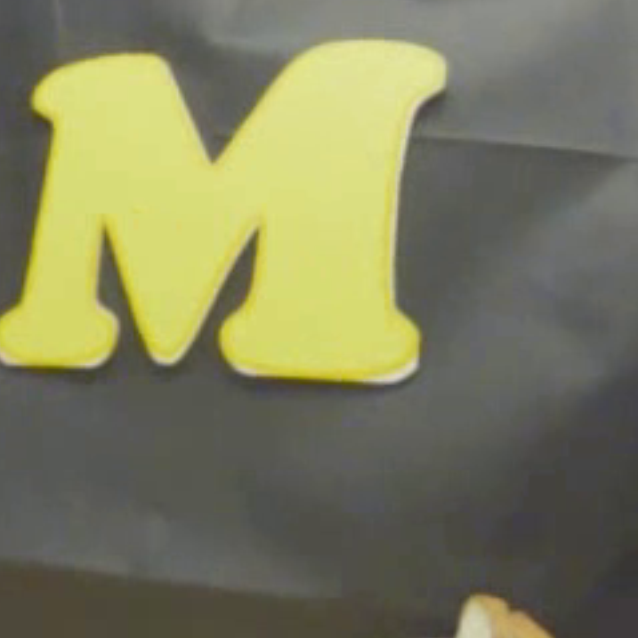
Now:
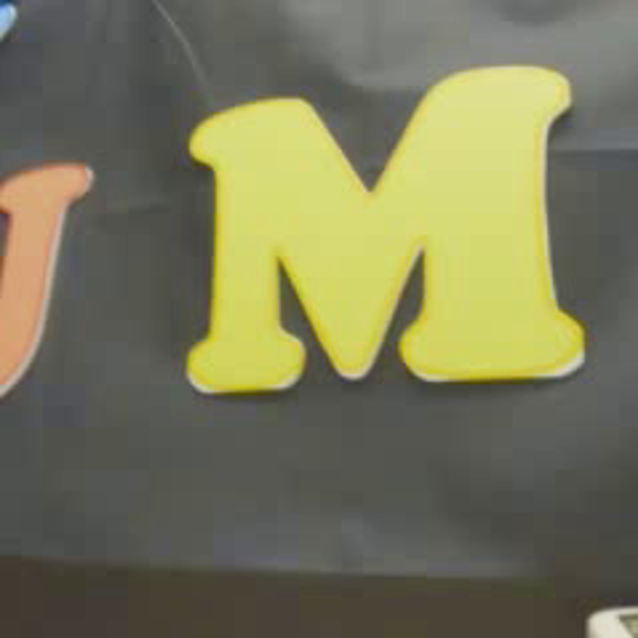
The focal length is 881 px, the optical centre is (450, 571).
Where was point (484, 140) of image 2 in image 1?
[344, 117]
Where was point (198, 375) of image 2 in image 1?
[5, 344]
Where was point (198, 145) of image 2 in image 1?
[42, 95]
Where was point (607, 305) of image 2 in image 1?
[450, 310]
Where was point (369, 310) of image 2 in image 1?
[192, 291]
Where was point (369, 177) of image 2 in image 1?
[214, 146]
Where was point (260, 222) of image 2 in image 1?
[92, 184]
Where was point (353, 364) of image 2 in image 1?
[168, 348]
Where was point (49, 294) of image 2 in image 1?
out of view
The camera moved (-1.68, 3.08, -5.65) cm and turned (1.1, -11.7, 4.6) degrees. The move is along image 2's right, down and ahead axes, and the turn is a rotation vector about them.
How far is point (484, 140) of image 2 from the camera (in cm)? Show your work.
Same point in image 1: (344, 117)
Lens distortion: too large to triangulate
Estimated depth ≈ 67.1 cm
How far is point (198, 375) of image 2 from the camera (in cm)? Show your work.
Same point in image 1: (5, 344)
Lens distortion: too large to triangulate
Estimated depth ≈ 77.5 cm
